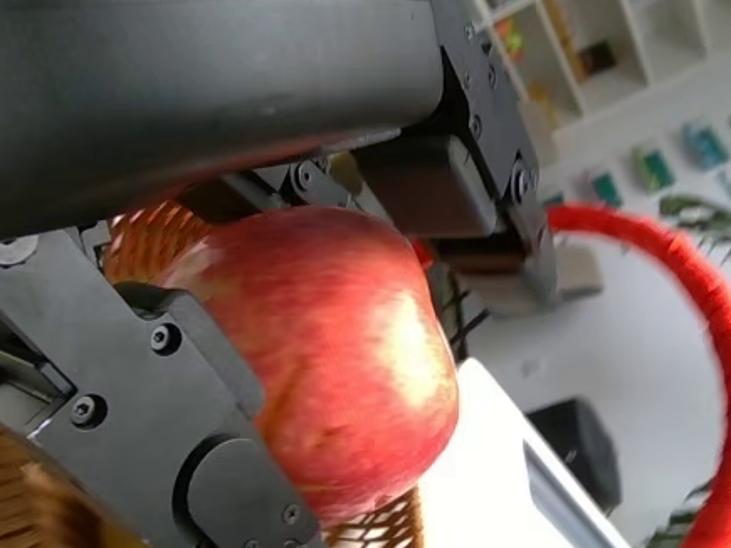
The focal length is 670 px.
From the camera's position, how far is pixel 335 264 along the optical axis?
13.9 cm

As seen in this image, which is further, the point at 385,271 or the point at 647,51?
the point at 647,51

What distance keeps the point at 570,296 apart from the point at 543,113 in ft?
4.359

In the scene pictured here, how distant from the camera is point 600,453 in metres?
2.285

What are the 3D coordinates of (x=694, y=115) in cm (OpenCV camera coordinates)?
(172.5, -83.7, 333.9)

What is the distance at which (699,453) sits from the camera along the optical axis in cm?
234.8

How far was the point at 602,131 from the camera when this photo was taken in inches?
144.91

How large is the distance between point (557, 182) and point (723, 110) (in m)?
0.924

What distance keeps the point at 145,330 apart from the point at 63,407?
1.4 centimetres

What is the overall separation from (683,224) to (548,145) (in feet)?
6.153

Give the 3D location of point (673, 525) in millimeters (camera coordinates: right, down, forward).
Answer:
(650, 534, 1333)

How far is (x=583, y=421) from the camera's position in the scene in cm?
230.7

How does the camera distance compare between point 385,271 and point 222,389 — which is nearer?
point 222,389

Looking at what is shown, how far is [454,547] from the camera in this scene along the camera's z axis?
0.486 metres

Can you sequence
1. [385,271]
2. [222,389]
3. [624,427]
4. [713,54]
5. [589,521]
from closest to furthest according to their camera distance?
1. [222,389]
2. [385,271]
3. [589,521]
4. [624,427]
5. [713,54]

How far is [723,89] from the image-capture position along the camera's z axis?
3327 millimetres

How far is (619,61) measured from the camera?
3.793 metres
